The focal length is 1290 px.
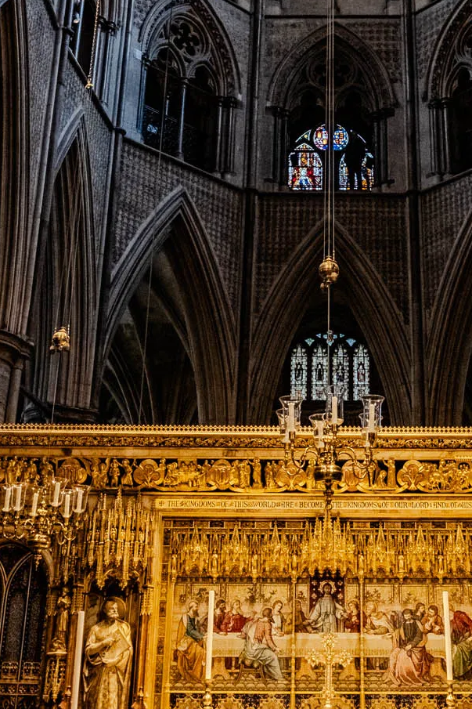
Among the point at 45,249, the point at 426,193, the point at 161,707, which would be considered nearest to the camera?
the point at 161,707

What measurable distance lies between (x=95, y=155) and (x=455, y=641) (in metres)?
13.6

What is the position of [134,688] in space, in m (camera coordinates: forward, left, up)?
(12.20, 0.90, -2.97)

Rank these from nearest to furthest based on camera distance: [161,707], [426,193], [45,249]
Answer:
[161,707]
[45,249]
[426,193]

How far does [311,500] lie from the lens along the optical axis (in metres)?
12.7

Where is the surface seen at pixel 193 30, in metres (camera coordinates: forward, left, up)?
(27.34, 0.93, 6.94)

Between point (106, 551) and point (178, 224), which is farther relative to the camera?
point (178, 224)

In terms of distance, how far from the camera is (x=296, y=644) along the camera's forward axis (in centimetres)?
1261

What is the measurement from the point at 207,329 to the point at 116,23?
6.31m

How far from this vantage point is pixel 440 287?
25607 mm

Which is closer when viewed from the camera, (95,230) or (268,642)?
(268,642)

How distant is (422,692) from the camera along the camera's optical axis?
12.4 metres

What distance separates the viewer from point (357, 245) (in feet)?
86.7

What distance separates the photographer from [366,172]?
90.8ft

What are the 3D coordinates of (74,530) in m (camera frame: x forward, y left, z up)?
(12.45, 1.48, -1.61)

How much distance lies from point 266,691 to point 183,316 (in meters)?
14.9

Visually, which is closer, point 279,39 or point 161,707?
point 161,707

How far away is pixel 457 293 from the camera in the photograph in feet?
83.7

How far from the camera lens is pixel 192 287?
86.4 ft

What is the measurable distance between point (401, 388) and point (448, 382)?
93 centimetres

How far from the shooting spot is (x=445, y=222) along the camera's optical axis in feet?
85.0

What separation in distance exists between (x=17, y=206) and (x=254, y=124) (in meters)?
9.53

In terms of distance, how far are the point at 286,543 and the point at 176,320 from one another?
1543cm
